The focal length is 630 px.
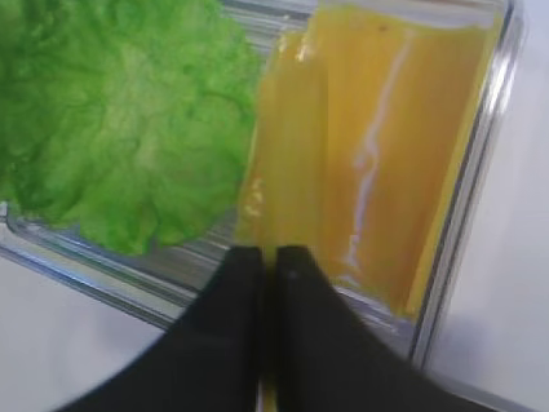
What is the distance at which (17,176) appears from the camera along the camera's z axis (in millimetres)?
258

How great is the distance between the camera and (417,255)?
0.621ft

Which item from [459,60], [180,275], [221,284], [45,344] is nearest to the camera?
[221,284]

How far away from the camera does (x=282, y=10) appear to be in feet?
0.832

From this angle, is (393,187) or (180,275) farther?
(180,275)

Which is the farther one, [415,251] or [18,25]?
[18,25]

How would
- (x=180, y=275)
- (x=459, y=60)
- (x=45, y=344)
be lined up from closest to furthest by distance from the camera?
(x=459, y=60) → (x=180, y=275) → (x=45, y=344)

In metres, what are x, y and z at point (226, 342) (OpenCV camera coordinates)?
(-0.006, 0.017, 0.082)

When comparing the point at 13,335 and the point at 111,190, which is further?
the point at 13,335

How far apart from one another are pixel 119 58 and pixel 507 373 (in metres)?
0.199

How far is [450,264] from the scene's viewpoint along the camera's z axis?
9.65 inches

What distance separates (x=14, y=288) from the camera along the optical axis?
0.344 metres

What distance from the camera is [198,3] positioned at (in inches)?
9.95

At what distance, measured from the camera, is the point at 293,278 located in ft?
0.336

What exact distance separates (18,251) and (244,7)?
147mm

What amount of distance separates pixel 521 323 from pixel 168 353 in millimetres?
190

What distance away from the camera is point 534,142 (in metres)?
0.232

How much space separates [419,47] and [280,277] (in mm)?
129

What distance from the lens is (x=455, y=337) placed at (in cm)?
24.6

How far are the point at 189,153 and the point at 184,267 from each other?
4.9 centimetres

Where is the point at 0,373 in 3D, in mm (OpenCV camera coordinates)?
(-148, 90, 348)

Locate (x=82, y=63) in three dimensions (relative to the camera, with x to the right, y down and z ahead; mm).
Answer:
(-82, -60, 265)

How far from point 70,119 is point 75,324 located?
4.48 inches
